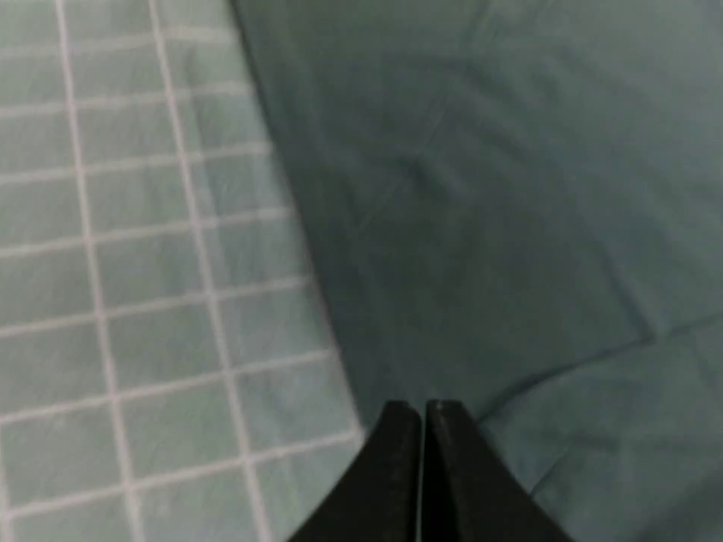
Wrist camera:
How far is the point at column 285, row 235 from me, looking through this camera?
13.3 in
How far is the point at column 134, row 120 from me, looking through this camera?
14.2 in
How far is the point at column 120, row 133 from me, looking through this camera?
14.0 in
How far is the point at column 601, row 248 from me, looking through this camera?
13.8 in
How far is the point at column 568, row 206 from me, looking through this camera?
14.2 in
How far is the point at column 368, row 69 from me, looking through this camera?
15.4 in
